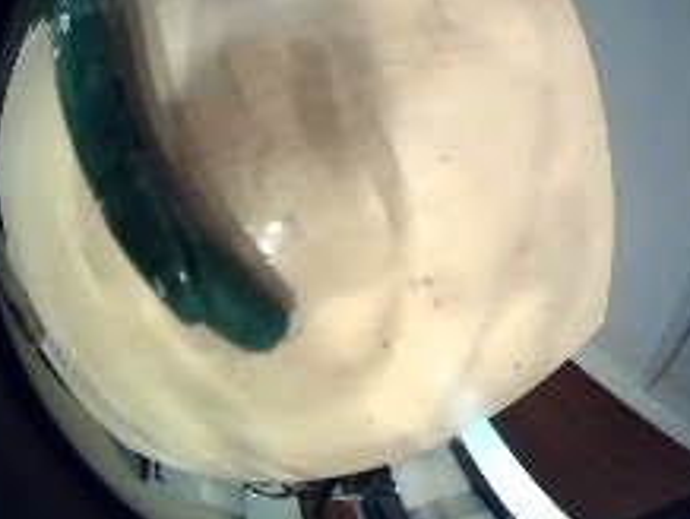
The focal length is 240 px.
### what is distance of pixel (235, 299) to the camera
Its depth is about 0.124 m.

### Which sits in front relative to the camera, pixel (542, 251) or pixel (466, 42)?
The closer one is pixel (466, 42).

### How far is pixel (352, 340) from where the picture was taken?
Close to 0.166 m.

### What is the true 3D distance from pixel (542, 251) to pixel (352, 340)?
Close to 0.159 m.

